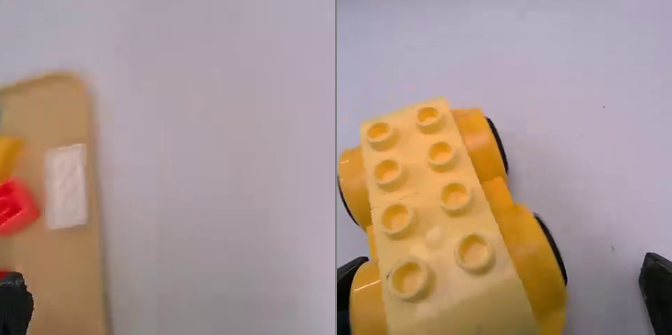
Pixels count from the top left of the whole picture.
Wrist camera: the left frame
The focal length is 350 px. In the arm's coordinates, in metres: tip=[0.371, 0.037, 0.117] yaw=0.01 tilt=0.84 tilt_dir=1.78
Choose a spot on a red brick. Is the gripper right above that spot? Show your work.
Red brick: pixel (10, 206)
Spot straight below the gripper: (242, 297)
Error right in the image ≈ -0.167 m
Error up in the image ≈ 0.064 m
Image right, in the arm's axes = (cos(yaw), sin(yaw)) = (cos(0.01), sin(0.01)) = (1.000, 0.010)
Image up, in the arm's axes = (-sin(yaw), cos(yaw)) = (-0.010, 1.000)
Move = error right × image right + error up × image up = -0.167 × (1.000, 0.010) + 0.064 × (-0.010, 1.000) = (-0.168, 0.062) m
New position = tip + move = (0.371, 0.037) + (-0.168, 0.062) = (0.203, 0.099) m
Distance to move = √((-0.168)² + 0.062²) = 0.179 m
Lined up (within 0.02 m)? 0.179 ≥ 0.02, so no
